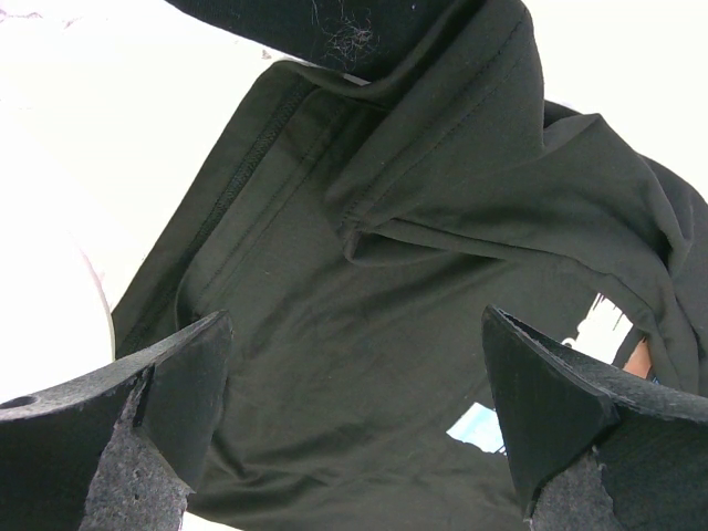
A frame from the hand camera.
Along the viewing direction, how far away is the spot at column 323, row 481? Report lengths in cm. About 30.6 centimetres
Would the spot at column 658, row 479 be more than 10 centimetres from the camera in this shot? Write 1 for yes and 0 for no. 0
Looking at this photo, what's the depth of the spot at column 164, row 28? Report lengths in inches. About 6.7 inches
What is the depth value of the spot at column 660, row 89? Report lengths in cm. About 21.7 centimetres
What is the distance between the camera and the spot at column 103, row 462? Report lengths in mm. About 75 millimetres
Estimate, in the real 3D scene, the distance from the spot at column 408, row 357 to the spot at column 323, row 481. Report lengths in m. About 0.118 metres
